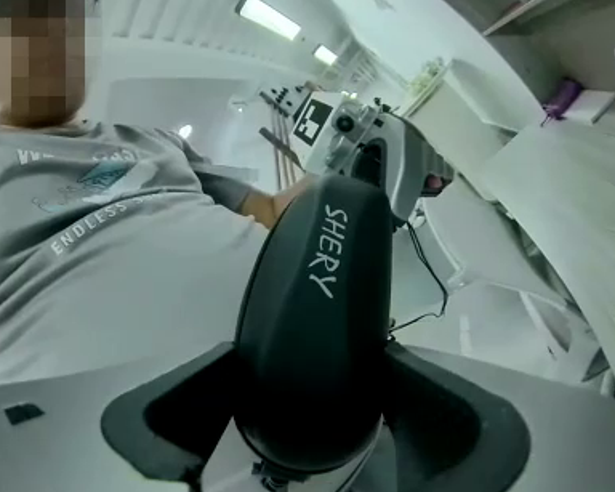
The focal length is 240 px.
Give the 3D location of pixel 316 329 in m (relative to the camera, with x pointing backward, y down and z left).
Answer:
(-0.092, 0.033, -0.003)

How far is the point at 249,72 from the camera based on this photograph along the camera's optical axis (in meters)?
2.615

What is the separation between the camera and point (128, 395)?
5.9 cm

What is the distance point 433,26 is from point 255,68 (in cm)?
250.2

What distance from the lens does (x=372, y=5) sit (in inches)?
52.03

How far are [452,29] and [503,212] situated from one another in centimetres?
96.6

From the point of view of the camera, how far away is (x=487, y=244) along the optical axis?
41.4cm

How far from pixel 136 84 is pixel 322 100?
7.150 feet

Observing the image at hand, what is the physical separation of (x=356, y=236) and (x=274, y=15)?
2.778 m

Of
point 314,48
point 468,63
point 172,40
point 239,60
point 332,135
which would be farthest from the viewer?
point 314,48

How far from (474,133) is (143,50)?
2.368 m

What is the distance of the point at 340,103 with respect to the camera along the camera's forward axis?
22.0 cm

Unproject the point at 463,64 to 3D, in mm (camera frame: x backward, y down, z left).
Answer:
(-1075, -1073, -947)

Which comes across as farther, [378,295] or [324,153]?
[324,153]

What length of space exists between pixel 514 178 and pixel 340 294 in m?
0.775

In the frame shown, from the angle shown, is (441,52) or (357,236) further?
(441,52)

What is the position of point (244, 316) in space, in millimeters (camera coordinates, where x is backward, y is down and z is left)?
(-101, 31, 27)

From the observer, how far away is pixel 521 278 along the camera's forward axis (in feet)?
1.122

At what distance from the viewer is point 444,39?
0.977 metres

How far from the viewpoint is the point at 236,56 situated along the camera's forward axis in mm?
2281

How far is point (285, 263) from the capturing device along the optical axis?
100 millimetres

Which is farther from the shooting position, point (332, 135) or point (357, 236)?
point (332, 135)

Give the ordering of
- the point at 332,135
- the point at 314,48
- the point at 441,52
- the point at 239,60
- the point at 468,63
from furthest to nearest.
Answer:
1. the point at 314,48
2. the point at 239,60
3. the point at 441,52
4. the point at 468,63
5. the point at 332,135
